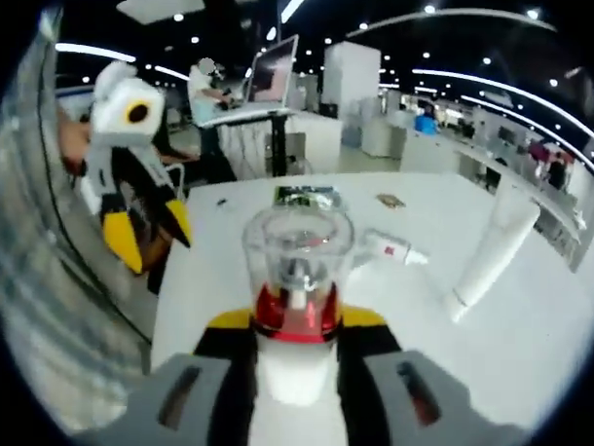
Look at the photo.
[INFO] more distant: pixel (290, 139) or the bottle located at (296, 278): pixel (290, 139)
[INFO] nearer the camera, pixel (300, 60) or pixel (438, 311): pixel (438, 311)
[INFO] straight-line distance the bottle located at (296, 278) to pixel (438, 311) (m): 0.3
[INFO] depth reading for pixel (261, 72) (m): 0.6
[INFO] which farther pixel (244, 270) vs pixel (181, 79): pixel (181, 79)
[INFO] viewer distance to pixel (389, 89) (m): 4.2
